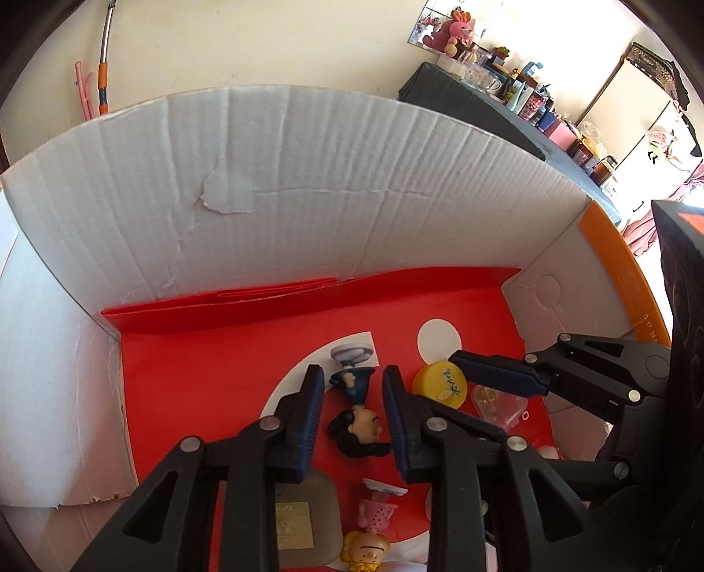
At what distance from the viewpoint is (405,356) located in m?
0.147

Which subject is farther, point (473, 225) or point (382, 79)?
point (382, 79)

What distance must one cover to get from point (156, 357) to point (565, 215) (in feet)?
0.796

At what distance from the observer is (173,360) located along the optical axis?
4.24 inches

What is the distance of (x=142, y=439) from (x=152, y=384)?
2.8cm

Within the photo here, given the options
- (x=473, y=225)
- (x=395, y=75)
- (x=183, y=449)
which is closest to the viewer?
(x=183, y=449)

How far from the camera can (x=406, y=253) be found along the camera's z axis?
12.6 cm

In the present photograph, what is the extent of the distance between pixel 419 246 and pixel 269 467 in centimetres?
11.1

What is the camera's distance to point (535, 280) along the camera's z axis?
16.8cm

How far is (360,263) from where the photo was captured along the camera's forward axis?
0.403ft

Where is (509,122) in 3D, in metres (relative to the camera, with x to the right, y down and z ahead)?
(0.416, -0.484, 0.501)

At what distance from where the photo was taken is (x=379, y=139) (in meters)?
0.071

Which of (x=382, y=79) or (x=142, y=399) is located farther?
(x=382, y=79)

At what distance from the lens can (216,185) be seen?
6.6 cm

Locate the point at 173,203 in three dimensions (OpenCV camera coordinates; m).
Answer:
(-0.054, -0.031, 0.064)

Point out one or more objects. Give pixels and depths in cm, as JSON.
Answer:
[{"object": "white cardboard box", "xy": [308, 185], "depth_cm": 7.9}]

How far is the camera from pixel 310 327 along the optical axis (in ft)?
0.448
